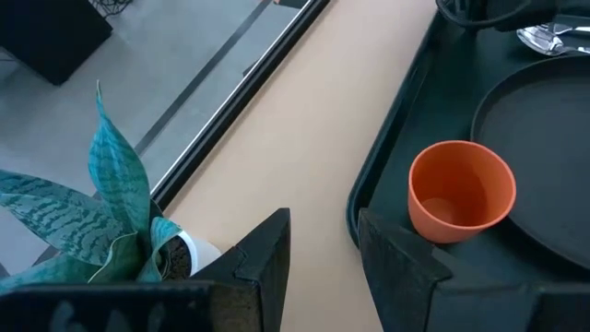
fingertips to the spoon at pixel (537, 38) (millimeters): 446
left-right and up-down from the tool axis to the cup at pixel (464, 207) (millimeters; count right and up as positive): [158, -83]
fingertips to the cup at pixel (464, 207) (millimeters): 250
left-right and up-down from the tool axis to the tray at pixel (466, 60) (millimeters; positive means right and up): [222, 57]
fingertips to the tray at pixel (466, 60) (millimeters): 412
